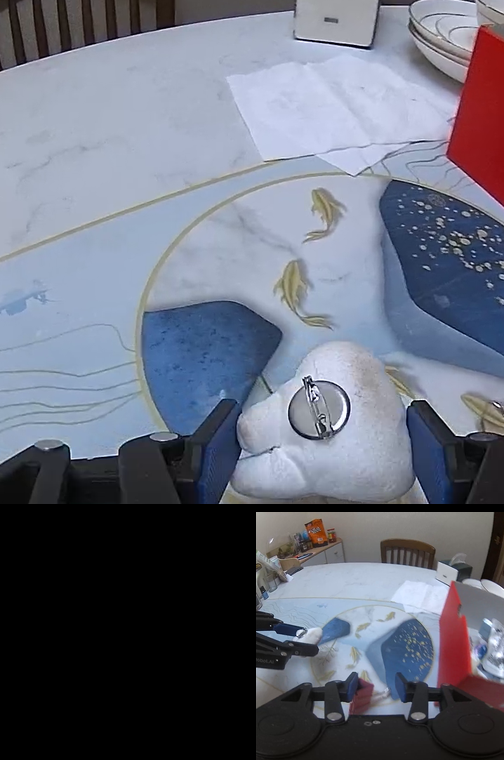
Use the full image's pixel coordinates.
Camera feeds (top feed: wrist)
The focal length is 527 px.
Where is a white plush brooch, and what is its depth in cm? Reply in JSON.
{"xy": [329, 426], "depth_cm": 14.3}
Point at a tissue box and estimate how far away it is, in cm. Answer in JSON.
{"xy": [339, 4], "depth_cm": 48.6}
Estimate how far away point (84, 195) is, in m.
0.320
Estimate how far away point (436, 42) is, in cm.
44.3
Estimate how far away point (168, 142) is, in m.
0.366
